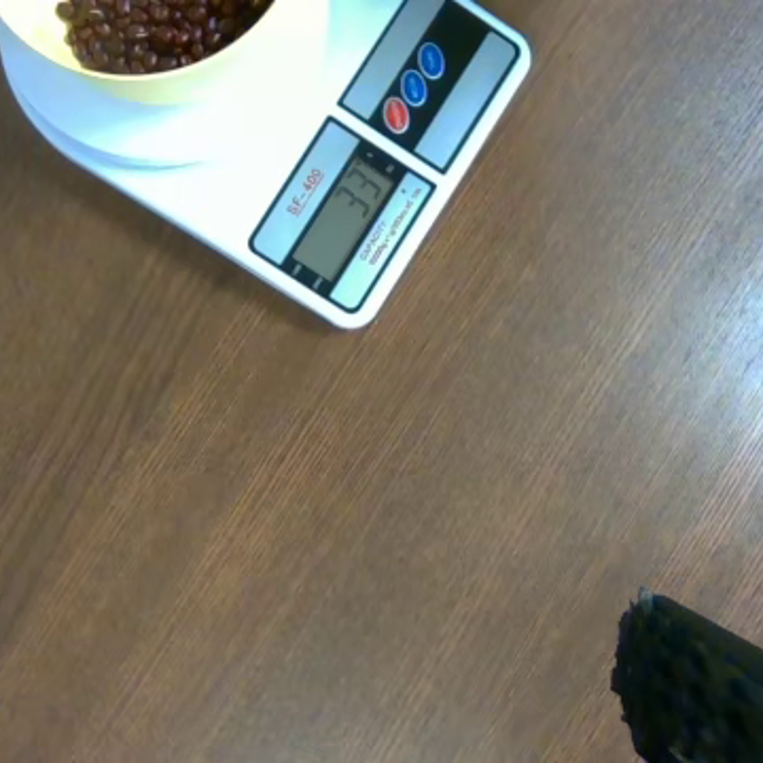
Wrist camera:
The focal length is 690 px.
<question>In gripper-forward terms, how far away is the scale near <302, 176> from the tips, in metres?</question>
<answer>Approximately 0.232 metres.</answer>
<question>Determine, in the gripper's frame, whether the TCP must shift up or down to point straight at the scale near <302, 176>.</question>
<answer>Up.</answer>
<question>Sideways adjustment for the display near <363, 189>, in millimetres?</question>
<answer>Right: 23 millimetres.</answer>
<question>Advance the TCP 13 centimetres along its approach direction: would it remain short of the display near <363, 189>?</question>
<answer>Yes.</answer>
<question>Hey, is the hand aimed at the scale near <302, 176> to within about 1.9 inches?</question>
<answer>Yes.</answer>
